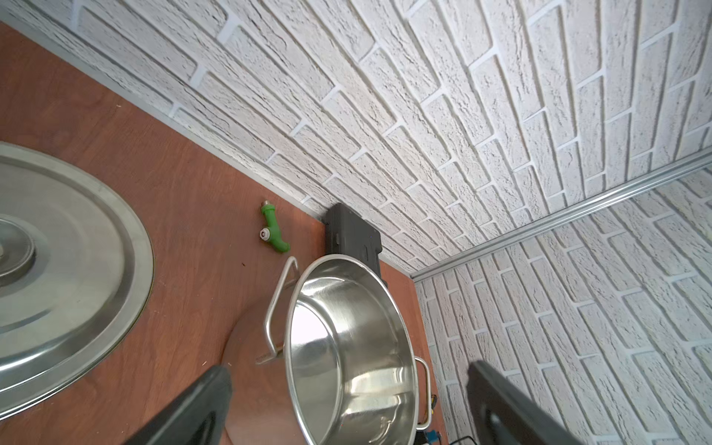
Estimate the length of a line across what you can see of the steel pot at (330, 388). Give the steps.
Actual size ~ 28.5 cm
Edge pixels: (225, 349), (412, 349)
Apparent size = 412 - 225 = 187 px
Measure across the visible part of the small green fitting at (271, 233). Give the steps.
Actual size ~ 9.2 cm
Edge pixels: (261, 207), (279, 251)
Apparent size = sqrt((279 - 261)**2 + (251 - 207)**2) = 48 px
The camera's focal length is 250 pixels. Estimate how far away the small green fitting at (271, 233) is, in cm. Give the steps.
Distance from the camera = focal length * actual size / apparent size = 250 * 9.2 / 48 = 47.9 cm
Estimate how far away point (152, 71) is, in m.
0.41
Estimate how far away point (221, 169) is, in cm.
48.1
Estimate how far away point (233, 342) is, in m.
0.34
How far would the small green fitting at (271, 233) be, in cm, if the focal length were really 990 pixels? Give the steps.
Distance from the camera = focal length * actual size / apparent size = 990 * 9.2 / 48 = 189.8 cm
